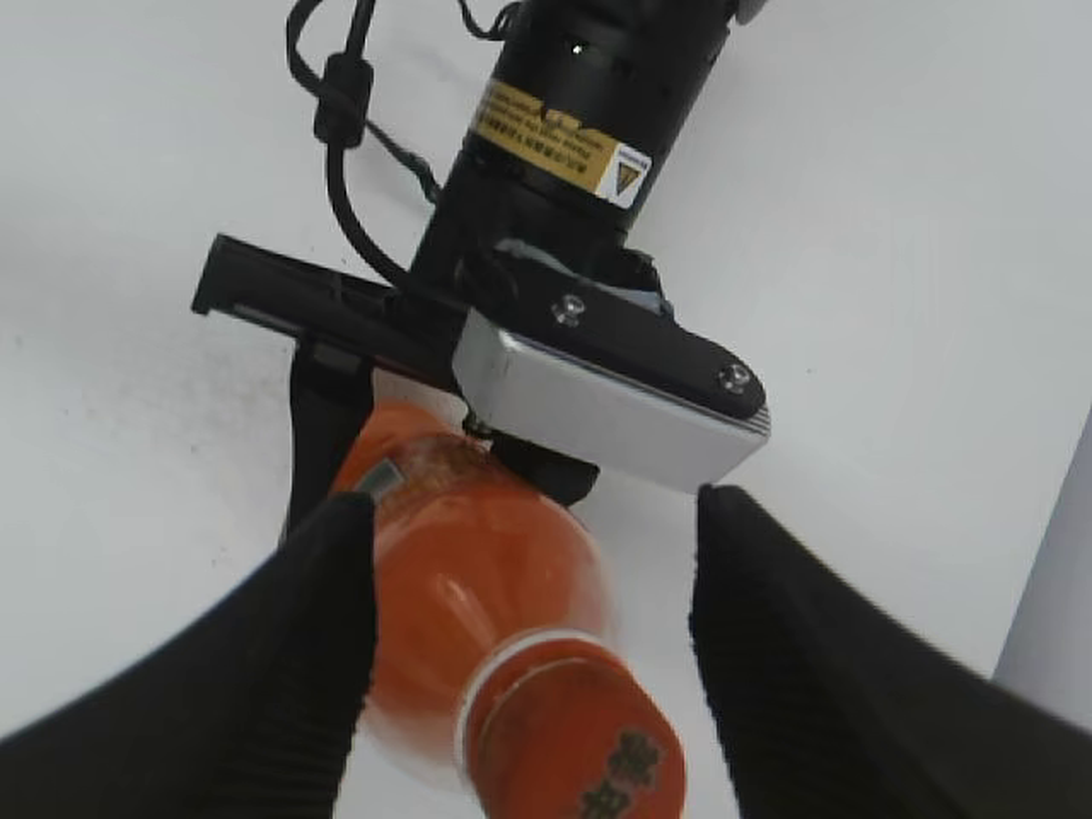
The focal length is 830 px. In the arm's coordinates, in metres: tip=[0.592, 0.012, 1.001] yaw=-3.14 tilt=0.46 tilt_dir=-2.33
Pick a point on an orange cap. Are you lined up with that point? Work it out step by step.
Orange cap: pixel (580, 751)
Going straight down, the gripper lands at: (481, 504)
Offset right in the image ≈ 0.001 m
Offset up in the image ≈ -0.023 m
Image right, in the arm's axes = (cos(yaw), sin(yaw)) = (cos(-3.14), sin(-3.14)) = (-1.000, -0.002)
Image up, in the arm's axes = (-sin(yaw), cos(yaw)) = (0.002, -1.000)
Move = offset right · image right + offset up · image up = 0.001 · (-1.000, -0.002) + (-0.023) · (0.002, -1.000) = (-0.001, 0.023) m
New position = tip + move = (0.592, 0.012) + (-0.001, 0.023) = (0.591, 0.035) m
Distance to move = √((-0.001)² + 0.023²) = 0.023 m
Lined up (within 0.02 m)? 0.023 ≥ 0.02, so no
